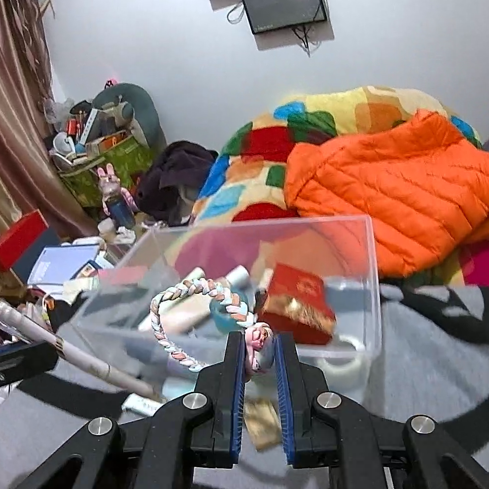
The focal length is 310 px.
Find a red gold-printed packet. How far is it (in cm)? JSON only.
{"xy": [301, 302], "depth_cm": 22.0}
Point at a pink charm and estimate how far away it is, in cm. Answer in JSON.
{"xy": [259, 344], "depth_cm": 12.2}
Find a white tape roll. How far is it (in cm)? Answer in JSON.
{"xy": [343, 369], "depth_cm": 17.9}
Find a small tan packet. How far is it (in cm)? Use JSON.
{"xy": [261, 420], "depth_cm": 20.3}
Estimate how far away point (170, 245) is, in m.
0.36
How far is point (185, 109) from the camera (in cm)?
167.7
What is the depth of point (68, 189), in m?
1.72
